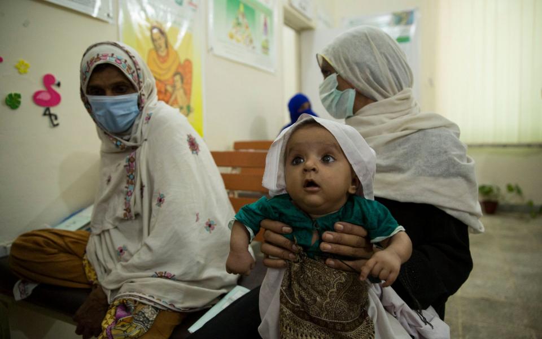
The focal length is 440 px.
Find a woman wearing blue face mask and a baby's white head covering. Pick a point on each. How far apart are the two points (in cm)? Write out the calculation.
Woman wearing blue face mask: pixel (402, 166), depth ≈ 104.3 cm
Baby's white head covering: pixel (344, 141), depth ≈ 83.4 cm
Difference in the image plane ≈ 17.9 cm
Depth difference = 104.3 − 83.4 = 20.9 cm
Straight-line distance = √(difference in the image plane² + depth difference²) = √(17.9² + 20.9²) = 27.5 cm
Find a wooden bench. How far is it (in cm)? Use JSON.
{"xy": [244, 173], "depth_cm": 187.2}
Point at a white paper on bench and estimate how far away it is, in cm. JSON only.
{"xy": [219, 307], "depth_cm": 113.4}
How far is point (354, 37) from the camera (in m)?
1.146
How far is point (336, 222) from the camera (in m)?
0.843
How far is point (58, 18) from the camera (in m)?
1.521
